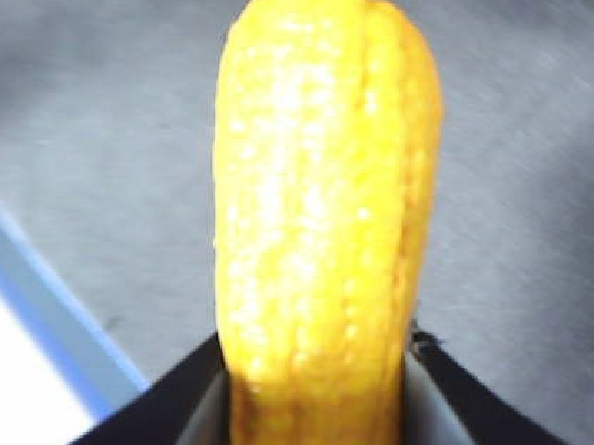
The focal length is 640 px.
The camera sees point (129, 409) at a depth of 0.09 m.
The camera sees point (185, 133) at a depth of 0.34 m.
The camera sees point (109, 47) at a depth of 0.36 m.
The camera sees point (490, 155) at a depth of 0.29 m.
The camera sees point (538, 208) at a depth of 0.28 m.
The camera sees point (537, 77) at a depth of 0.30 m.
